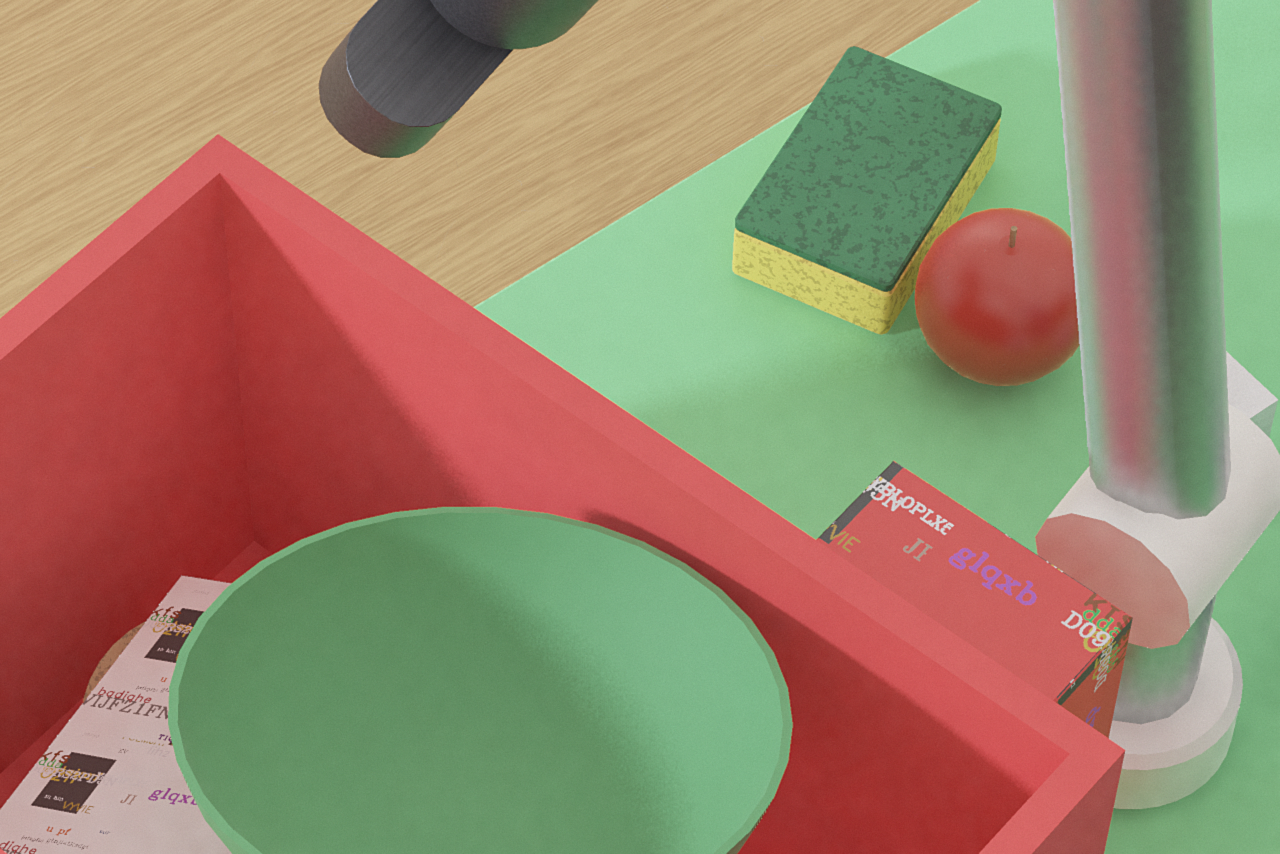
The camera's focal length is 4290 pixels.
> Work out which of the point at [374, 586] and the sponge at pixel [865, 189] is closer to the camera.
In the comparison between the point at [374, 586] and the sponge at pixel [865, 189], the closer to the camera is the point at [374, 586].
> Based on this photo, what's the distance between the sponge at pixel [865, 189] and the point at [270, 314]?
The direct distance between the sponge at pixel [865, 189] and the point at [270, 314] works out to 1 foot.
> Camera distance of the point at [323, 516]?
The point at [323, 516] has a depth from the camera of 5 feet.
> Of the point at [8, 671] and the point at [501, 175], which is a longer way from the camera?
Between the point at [8, 671] and the point at [501, 175], the object deeper in the scene is the point at [501, 175].
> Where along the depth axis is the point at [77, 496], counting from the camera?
Relative to the camera, the point at [77, 496] sits at a depth of 5 feet.
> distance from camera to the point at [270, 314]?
Relative to the camera, the point at [270, 314] sits at a depth of 5 feet.
